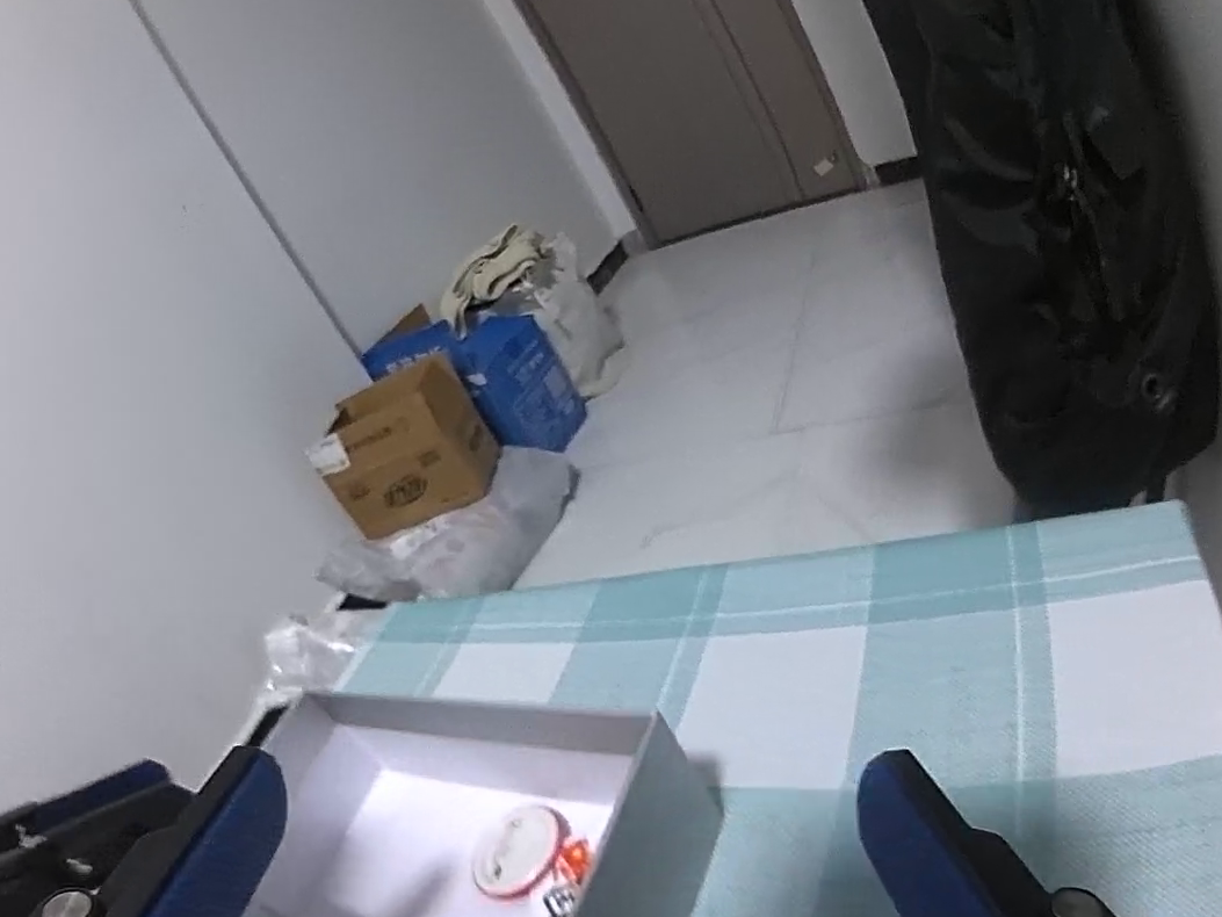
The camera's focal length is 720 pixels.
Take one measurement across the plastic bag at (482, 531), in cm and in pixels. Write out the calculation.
True size ≈ 42.6 cm
Opposite edges: (371, 598), (574, 478)
Size in the image = √((574 − 371)² + (598 − 478)²) = 236 px
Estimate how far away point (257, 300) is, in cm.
119.1
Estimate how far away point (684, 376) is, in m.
1.53
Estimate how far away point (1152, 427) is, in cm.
28.8
